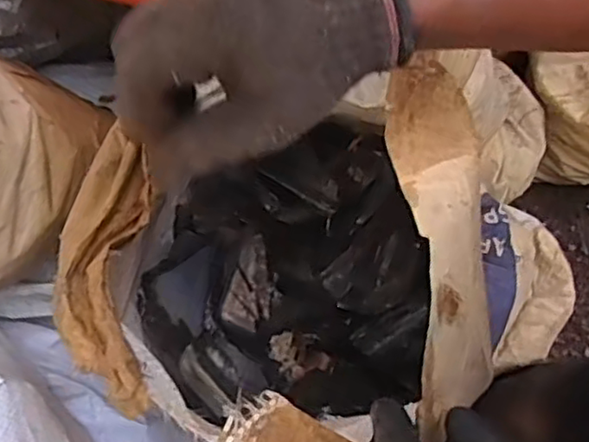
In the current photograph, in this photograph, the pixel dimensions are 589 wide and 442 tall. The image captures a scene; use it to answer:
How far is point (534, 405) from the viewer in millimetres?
663

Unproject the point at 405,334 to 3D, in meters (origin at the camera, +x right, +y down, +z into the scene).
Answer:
(0.087, 0.086, 0.529)

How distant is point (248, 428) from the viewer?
15.80 inches

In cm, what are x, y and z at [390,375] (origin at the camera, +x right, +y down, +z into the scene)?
(8.1, 12.6, 56.9)

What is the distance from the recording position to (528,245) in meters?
1.04

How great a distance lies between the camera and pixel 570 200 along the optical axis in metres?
1.37

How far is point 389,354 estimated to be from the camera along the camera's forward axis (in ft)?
1.77

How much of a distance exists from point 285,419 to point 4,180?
27.0 centimetres

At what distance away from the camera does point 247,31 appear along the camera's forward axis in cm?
28.9

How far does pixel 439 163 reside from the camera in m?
0.43

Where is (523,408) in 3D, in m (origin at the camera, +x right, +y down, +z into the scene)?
(0.231, 0.185, 0.689)

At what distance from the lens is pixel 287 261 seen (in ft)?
1.95

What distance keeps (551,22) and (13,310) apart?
558mm

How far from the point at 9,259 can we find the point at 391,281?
0.31 m

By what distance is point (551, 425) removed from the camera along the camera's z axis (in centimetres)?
58.8
